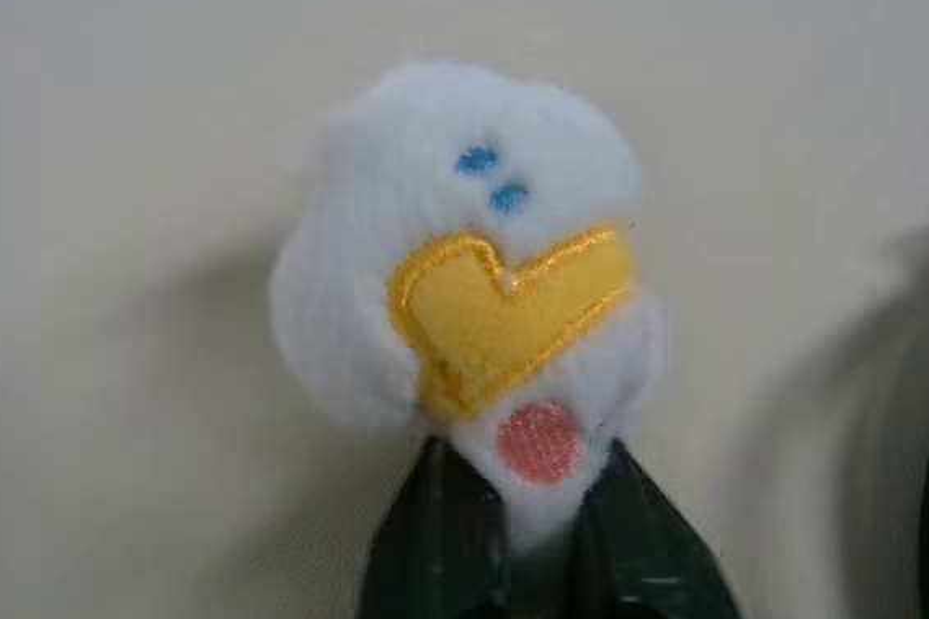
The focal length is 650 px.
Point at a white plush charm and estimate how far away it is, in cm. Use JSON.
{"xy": [459, 258], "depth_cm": 7.4}
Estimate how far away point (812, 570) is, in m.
0.097
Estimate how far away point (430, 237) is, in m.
0.074
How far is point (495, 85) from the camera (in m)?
0.082
